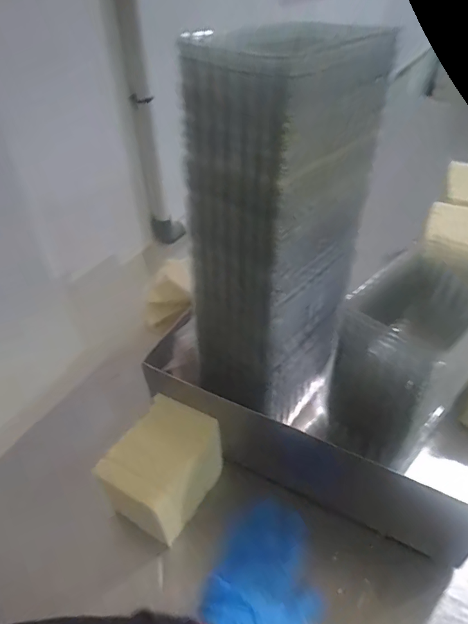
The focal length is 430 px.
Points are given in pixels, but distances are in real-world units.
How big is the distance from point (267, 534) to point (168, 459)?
14.7 cm

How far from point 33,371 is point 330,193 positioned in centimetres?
60.0

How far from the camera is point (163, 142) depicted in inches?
36.81

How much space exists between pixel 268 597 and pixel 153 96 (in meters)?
0.827

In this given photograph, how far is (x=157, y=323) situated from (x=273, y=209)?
1.188 feet

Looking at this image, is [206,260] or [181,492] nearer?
[206,260]

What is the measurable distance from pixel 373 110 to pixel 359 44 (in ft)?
0.216

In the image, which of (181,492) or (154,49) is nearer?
(181,492)

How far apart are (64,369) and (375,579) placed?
0.587 metres

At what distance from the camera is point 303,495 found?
1.784 ft

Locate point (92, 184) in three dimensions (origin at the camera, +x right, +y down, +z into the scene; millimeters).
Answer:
(-268, -240, 810)

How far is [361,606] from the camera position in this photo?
46.8 centimetres

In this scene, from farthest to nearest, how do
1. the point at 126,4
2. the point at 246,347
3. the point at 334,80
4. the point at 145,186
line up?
the point at 145,186, the point at 126,4, the point at 246,347, the point at 334,80

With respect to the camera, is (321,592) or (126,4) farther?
(126,4)

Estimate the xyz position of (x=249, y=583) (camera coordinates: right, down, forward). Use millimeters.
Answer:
(16, 294, 464)

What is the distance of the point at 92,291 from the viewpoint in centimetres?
97.1

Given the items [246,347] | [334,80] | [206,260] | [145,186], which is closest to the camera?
[334,80]

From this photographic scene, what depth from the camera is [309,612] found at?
0.457m

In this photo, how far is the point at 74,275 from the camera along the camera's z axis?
0.919 meters

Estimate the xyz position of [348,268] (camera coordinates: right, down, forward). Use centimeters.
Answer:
(14.3, -5.4, 53.3)

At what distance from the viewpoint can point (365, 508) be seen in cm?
52.7

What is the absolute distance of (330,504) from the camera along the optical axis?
21.12 inches

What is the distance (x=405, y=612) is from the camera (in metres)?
0.464
